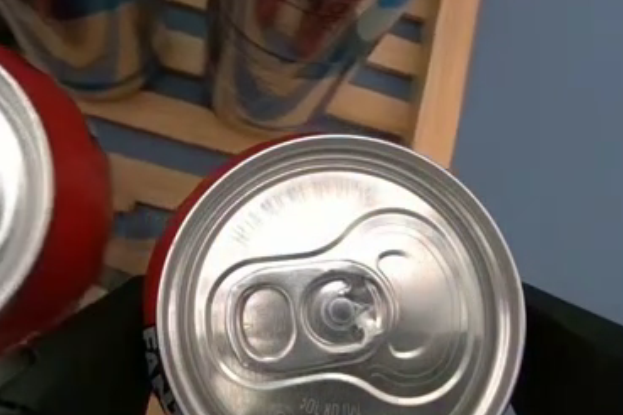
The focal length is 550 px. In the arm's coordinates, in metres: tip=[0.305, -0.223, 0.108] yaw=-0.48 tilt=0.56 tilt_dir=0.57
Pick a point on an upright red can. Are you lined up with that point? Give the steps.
Upright red can: at (338, 323)
Where the gripper would land: (325, 303)
Gap right in the picture ≈ -0.008 m, after correcting for the viewing angle (in raw pixels, the point is right of the landing spot)
Gap up in the picture ≈ -0.002 m
Picture right, in the arm's axes = (cos(yaw), sin(yaw)) = (cos(-0.48), sin(-0.48)) = (0.887, -0.462)
Picture up, in the arm's axes = (-sin(yaw), cos(yaw)) = (0.462, 0.887)
Move = gap right × picture right + gap up × picture up = -0.008 × (0.887, -0.462) + (-0.002) × (0.462, 0.887) = (-0.008, 0.002) m
Target = tip + move = (0.305, -0.223) + (-0.008, 0.002) = (0.297, -0.221) m
Distance to move = √((-0.008)² + 0.002²) = 0.008 m
Lined up (within 0.02 m)? 0.008 < 0.02, so yes
